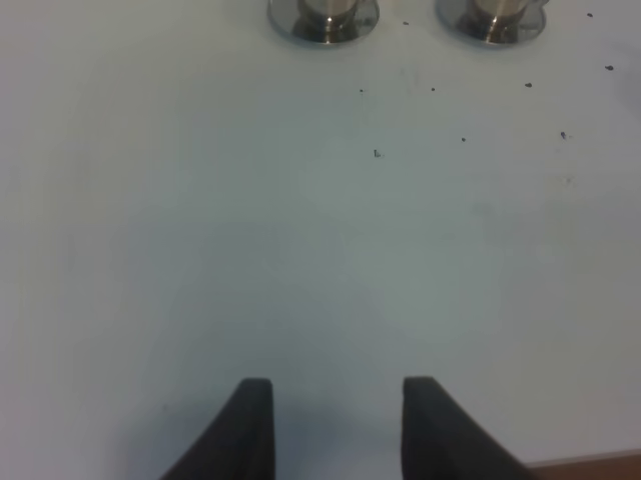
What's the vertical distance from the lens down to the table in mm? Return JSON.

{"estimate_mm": 352}

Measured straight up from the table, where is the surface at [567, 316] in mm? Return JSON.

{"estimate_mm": 0}

